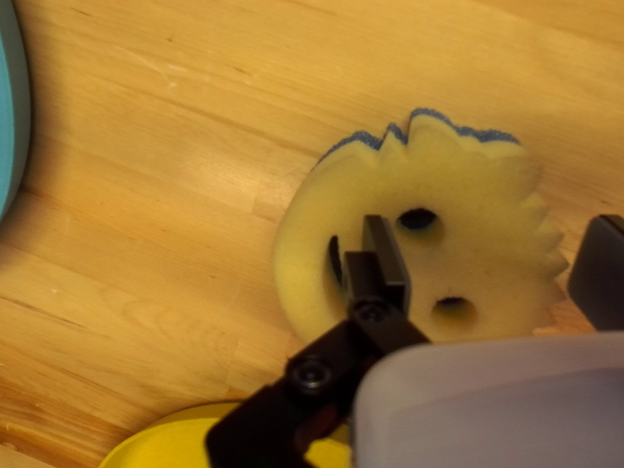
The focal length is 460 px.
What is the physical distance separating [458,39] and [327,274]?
0.095 meters

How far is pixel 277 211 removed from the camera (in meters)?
0.205

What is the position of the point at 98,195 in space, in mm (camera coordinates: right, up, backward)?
(-103, 19, -219)

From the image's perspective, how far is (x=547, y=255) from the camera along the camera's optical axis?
5.83 inches

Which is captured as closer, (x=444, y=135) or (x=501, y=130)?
(x=444, y=135)

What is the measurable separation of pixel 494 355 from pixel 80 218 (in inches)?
8.29

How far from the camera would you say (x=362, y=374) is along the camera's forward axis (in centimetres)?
9.6

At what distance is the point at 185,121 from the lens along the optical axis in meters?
0.195

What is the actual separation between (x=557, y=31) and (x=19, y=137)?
0.698 ft

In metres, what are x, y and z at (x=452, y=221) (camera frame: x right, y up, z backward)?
(0.046, 0.004, -0.151)

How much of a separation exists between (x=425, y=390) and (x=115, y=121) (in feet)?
0.597

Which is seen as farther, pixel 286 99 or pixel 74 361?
pixel 74 361

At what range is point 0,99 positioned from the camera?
0.666 ft

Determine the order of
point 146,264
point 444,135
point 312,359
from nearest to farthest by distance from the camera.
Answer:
point 312,359 → point 444,135 → point 146,264

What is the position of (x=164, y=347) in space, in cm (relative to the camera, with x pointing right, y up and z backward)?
(-8.2, -6.3, -25.2)

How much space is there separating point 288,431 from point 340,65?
13.5 cm

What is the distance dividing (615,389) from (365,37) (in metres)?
0.140

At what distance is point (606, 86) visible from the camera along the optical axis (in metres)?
0.162

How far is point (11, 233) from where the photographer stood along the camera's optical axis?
239mm

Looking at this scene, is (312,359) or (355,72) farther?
(355,72)

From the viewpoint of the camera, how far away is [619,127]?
16.6 centimetres

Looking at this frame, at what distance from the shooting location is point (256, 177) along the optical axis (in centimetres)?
20.0

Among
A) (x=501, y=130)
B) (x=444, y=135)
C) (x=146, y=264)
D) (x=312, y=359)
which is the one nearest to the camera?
(x=312, y=359)
